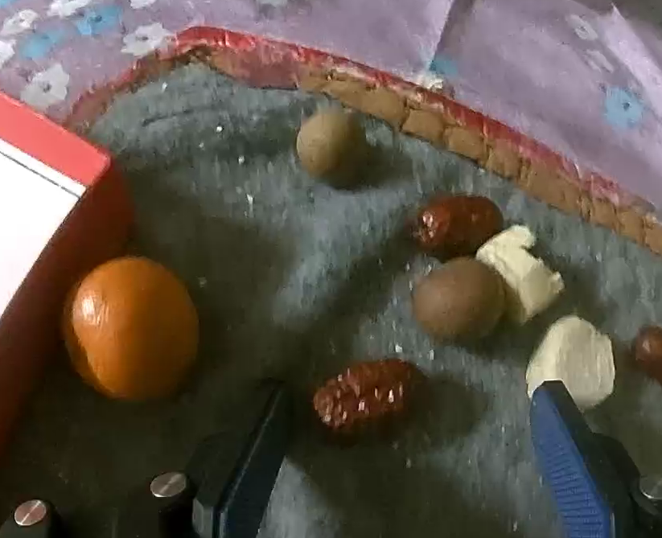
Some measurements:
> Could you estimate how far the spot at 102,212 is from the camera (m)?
Approx. 0.117 m
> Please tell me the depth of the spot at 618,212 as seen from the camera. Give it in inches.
Approx. 6.5 in
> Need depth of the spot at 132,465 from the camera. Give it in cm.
Approx. 11.1 cm
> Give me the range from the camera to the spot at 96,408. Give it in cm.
Approx. 11.5 cm
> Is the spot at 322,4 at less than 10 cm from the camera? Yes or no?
No
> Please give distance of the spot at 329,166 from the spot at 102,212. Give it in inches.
Approx. 2.6 in
